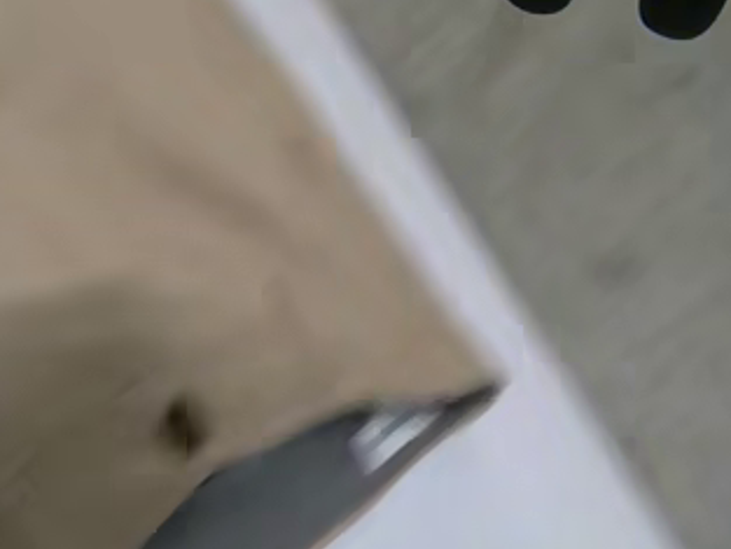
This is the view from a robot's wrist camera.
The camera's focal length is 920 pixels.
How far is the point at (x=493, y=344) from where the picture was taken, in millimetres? 581 millimetres.
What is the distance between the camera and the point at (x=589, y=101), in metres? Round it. 0.63 metres.
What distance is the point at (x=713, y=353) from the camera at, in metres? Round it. 0.60 metres.
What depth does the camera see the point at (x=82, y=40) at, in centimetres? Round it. 40 centimetres.
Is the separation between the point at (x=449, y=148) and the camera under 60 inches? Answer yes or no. Yes.
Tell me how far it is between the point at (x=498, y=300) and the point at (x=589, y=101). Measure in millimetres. 143 millimetres.
